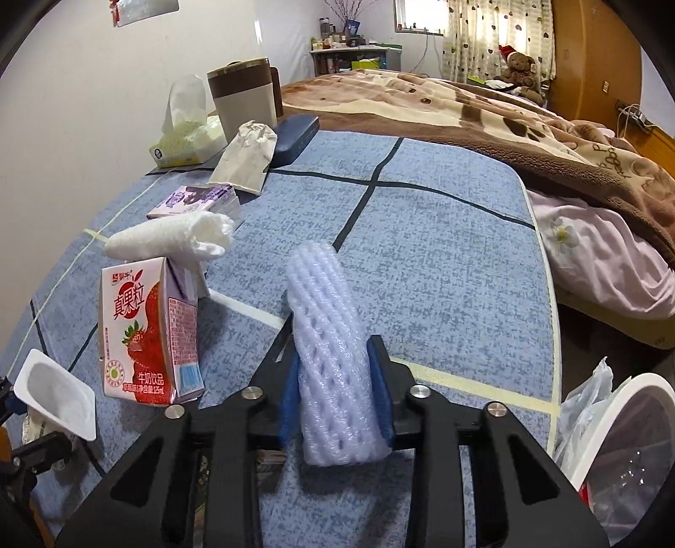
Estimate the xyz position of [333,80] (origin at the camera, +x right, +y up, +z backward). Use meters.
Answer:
(0.013, 0.877, -0.897)

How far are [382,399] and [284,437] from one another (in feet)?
0.113

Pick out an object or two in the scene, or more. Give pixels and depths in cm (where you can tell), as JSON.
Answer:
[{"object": "dark case", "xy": [295, 137], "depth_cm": 28.2}, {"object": "brown blanket", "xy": [464, 113], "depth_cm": 56.2}, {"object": "foam net sleeve", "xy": [329, 350]}, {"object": "lined bin", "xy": [624, 426]}]

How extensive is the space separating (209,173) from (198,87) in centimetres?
15.3

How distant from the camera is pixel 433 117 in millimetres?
523

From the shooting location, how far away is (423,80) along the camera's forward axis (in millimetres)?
849

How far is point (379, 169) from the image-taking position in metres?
0.241

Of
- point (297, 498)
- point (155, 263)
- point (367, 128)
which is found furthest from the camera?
point (367, 128)

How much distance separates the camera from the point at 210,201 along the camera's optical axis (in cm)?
16.8

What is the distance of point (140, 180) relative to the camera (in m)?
0.342

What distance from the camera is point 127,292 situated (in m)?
0.100

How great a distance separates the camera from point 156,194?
0.281m

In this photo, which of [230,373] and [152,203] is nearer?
[230,373]

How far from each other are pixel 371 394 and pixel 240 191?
230mm

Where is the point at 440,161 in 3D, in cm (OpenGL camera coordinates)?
(12.2, 13.1, -24.9)

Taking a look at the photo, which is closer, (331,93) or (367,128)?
(367,128)

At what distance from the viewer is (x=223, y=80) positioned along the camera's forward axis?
23.1 centimetres

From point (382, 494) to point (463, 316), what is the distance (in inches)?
3.98
